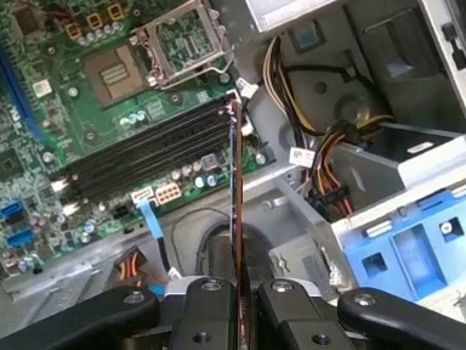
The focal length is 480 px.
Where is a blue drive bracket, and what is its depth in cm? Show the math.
Location: (448, 237)
Opposite edges: (411, 206), (447, 284)
Apparent size = √((447 - 411)² + (284 - 206)²) = 86 px
True size ≈ 4.3 cm
Depth = focal length · true size / apparent size = 480 · 4.3 / 86 = 24.0 cm
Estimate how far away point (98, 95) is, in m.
0.384
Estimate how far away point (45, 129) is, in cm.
38.7
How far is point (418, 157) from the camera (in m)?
0.249
